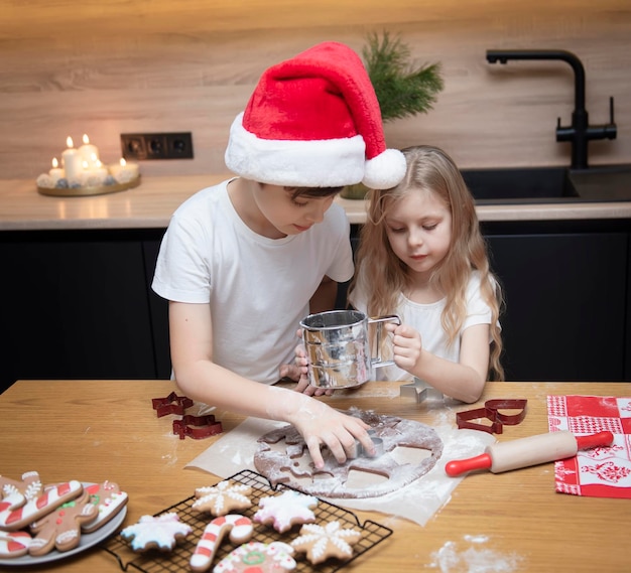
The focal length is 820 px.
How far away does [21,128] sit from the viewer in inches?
106

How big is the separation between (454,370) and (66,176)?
1639 mm

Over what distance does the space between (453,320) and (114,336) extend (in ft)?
3.69

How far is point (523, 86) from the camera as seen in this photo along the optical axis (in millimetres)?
2410

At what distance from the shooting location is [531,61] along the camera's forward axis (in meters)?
2.38

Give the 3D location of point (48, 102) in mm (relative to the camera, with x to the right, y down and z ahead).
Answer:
(-859, -594, 2654)

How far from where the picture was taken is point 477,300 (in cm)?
144

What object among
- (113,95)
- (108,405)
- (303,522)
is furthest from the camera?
(113,95)

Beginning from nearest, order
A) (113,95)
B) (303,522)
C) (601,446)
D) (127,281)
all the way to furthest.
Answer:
(303,522) → (601,446) → (127,281) → (113,95)

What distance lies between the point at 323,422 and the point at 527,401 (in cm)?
33

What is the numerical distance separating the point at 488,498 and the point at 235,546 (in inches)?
11.7

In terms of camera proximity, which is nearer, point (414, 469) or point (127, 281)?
point (414, 469)

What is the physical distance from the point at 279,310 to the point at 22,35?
1663 mm

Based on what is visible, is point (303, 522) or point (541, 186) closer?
point (303, 522)

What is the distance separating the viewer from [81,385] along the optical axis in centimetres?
135

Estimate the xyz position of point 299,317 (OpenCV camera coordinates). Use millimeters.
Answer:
(-28, 56, 1483)

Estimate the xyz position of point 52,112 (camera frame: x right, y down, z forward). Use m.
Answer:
(-0.85, -0.56, 2.66)

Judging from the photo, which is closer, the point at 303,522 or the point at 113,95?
the point at 303,522

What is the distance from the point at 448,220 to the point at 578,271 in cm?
71

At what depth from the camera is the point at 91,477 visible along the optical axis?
1050mm

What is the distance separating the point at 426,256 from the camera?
143 cm

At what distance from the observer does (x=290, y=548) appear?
0.84m

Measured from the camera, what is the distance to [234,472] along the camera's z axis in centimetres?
104
